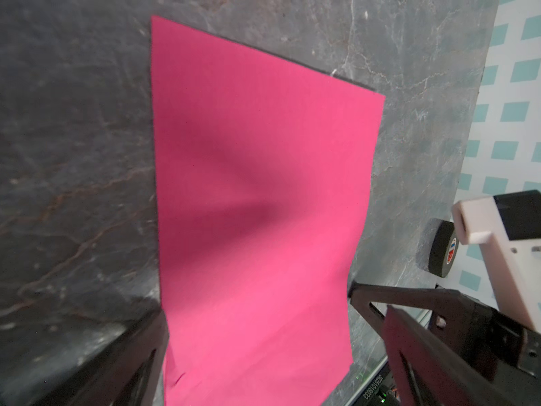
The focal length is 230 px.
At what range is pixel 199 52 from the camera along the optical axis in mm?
85

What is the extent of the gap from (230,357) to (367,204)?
14.6 centimetres

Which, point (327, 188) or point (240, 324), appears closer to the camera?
point (240, 324)

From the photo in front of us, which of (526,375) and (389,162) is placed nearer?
(526,375)

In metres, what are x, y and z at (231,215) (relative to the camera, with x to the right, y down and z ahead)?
(-0.019, 0.005, 0.109)

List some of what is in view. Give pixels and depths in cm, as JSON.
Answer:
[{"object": "black tape roll", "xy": [441, 246], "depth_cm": 35.5}]

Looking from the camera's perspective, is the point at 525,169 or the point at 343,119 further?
the point at 525,169

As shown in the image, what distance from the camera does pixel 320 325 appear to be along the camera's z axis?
186 mm

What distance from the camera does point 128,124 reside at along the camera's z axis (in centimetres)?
7.6

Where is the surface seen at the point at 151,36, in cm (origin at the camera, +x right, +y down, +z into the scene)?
(-4.0, -5.2, 7.4)

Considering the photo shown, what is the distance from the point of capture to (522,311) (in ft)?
0.48

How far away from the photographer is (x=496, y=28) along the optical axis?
1.268 feet

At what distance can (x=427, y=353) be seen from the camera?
71mm

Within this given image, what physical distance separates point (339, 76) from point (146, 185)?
12.3cm

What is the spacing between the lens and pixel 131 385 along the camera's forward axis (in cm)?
8.2

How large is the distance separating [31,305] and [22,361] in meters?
0.02

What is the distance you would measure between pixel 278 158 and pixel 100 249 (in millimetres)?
84

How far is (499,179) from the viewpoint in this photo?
15.99 inches
